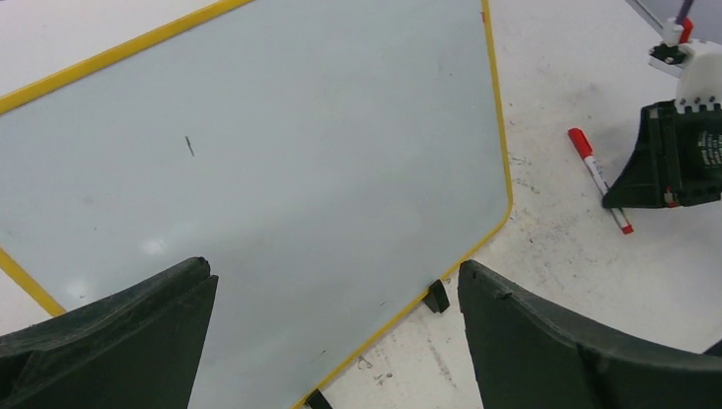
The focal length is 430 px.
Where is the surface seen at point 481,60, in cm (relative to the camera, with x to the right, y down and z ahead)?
(9.7, -11.5, 34.8)

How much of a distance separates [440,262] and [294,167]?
18.3cm

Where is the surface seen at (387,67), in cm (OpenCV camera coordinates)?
(1.8, -9.3, 29.3)

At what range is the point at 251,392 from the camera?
0.295 metres

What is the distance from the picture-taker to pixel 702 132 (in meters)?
0.383

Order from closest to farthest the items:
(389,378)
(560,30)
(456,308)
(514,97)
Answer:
(389,378) < (456,308) < (514,97) < (560,30)

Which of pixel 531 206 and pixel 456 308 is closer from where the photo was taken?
pixel 456 308

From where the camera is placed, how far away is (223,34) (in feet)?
0.723

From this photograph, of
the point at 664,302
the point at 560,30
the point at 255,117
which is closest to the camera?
the point at 255,117

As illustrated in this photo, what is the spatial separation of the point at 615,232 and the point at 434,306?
9.58 inches

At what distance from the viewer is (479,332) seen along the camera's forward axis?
0.124 metres

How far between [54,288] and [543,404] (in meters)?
0.221

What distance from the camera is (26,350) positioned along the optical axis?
6.7cm

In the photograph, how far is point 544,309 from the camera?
96 mm

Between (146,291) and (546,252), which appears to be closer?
(146,291)

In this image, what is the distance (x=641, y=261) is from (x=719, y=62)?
8.10 inches

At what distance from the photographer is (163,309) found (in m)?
0.107

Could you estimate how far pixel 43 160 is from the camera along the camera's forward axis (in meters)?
0.186

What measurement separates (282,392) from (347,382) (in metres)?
0.073

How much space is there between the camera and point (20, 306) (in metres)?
0.352

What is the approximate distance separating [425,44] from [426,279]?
19.6cm

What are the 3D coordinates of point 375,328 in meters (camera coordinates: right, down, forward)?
(0.012, 0.106, 0.360)

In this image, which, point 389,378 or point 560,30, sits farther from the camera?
point 560,30
